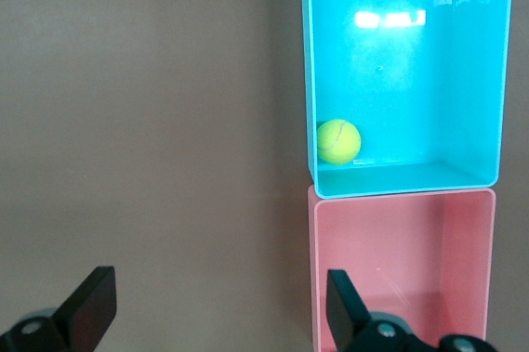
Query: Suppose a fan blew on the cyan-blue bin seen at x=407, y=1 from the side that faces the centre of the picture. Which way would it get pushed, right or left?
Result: right
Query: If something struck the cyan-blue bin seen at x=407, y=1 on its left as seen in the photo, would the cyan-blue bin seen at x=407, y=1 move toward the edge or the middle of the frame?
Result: the edge
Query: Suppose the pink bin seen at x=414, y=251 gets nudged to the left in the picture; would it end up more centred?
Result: yes
